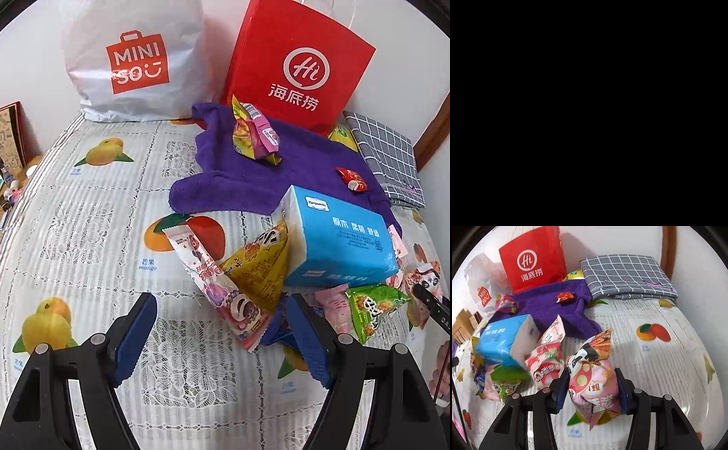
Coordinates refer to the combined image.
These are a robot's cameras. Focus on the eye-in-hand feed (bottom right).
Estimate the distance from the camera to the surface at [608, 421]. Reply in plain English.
The surface at [608, 421] sits about 0.105 m away.
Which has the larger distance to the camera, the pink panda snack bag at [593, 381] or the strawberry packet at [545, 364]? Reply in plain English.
The strawberry packet.
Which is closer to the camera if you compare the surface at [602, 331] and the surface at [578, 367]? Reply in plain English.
the surface at [578, 367]
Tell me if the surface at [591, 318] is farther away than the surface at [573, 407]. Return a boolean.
true
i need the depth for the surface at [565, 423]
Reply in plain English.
Roughly 0.105 m.
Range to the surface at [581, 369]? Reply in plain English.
0.089 m.
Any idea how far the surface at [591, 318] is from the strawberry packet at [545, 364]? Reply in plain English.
roughly 0.136 m
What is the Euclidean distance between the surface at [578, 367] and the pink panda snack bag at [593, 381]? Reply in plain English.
roughly 0.018 m
